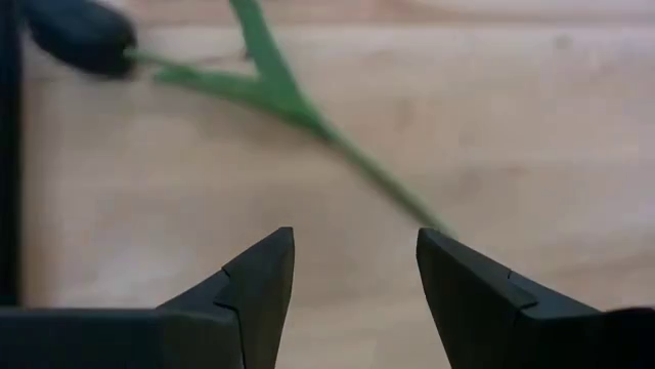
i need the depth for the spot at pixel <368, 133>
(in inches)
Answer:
around 7.4 inches
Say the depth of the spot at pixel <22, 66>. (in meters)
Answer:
around 0.170 meters
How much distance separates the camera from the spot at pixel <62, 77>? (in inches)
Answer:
around 6.8 inches
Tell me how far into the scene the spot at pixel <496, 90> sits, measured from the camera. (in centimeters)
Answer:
around 19.8 centimeters
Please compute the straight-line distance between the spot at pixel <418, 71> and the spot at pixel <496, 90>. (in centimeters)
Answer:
around 5.0 centimeters
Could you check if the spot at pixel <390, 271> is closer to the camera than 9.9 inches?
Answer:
yes
